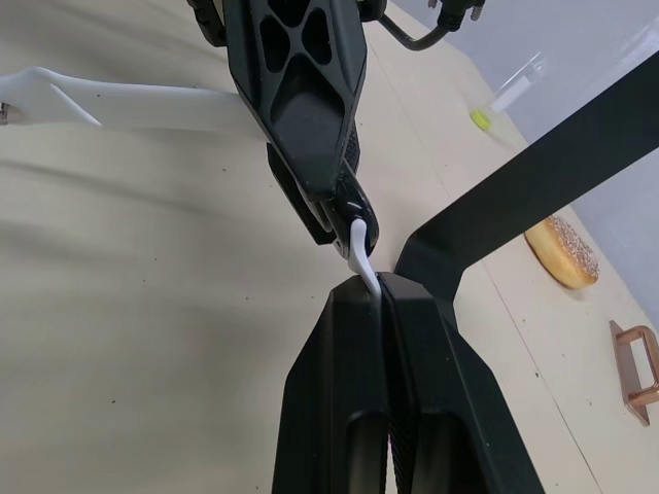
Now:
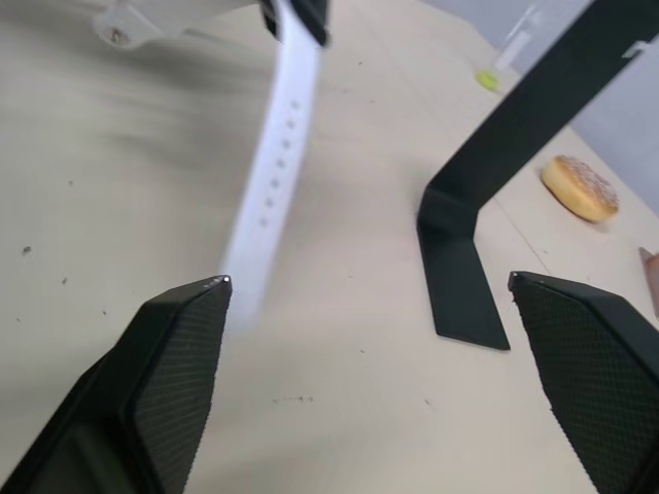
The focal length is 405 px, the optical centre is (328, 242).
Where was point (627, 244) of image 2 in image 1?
[601, 315]
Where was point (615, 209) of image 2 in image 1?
[595, 279]
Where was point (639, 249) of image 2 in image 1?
[611, 322]
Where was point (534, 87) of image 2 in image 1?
[553, 153]
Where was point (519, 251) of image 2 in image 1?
[498, 318]
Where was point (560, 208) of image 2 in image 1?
[541, 269]
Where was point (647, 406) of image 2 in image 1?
on the gripper
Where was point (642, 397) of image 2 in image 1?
on the gripper
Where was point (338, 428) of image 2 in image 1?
out of view
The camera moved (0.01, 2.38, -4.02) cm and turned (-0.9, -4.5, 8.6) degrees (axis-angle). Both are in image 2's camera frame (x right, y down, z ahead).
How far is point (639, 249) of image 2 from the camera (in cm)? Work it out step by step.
In image 1: (611, 322)
Lens distortion: too large to triangulate
Estimated depth ≈ 47.2 cm
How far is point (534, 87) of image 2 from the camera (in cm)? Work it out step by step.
In image 1: (553, 153)
Lens distortion: small
Corrected for the turn = (553, 153) rotated by (0.9, 4.5, -8.6) degrees = (580, 105)
Disparity in x = 580 - 534 = 46 px
Pixels from centre = 580 - 328 = 252 px
Depth = (focal length · move right - pixels from centre · move ahead) / disparity = (405 · 0.01 - 252 · (-4.02)) / 46 = (4.05 - (-1013.04)) / 46 = 1017.09 / 46 = 22.1 cm
